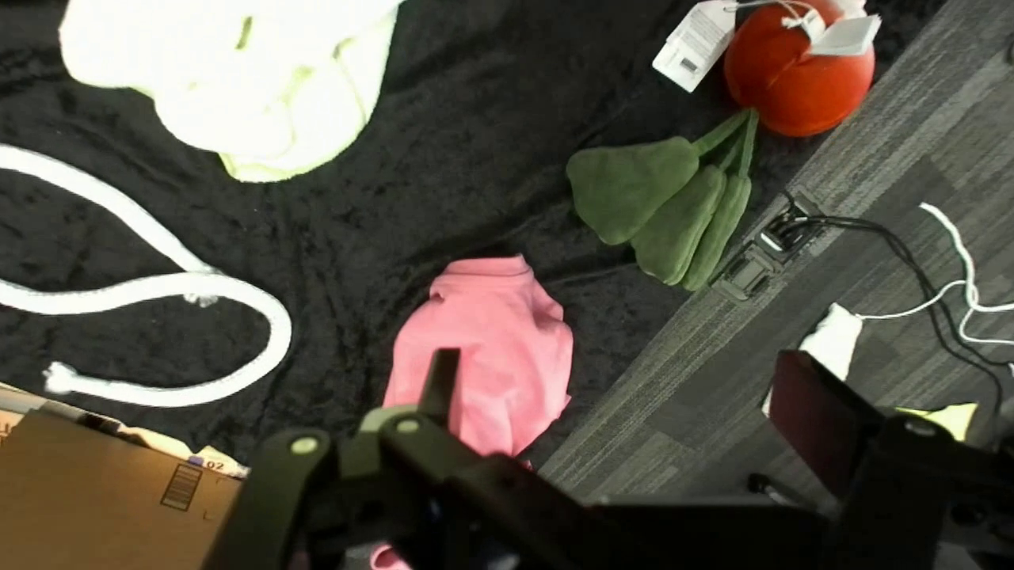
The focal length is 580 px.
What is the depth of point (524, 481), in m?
0.091
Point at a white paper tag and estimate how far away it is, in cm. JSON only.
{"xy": [846, 40], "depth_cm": 28.9}
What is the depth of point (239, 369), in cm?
43.0
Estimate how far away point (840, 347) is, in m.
1.614
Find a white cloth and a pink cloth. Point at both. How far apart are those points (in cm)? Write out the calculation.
White cloth: at (258, 70), depth ≈ 30.4 cm
Pink cloth: at (491, 315), depth ≈ 38.2 cm
Offset in the image plane ≈ 17.8 cm
Depth offset = 38.2 - 30.4 = 7.8 cm
Straight-line distance = sqrt(offset in the image plane^2 + depth offset^2) = sqrt(17.8^2 + 7.8^2) = 19.4 cm
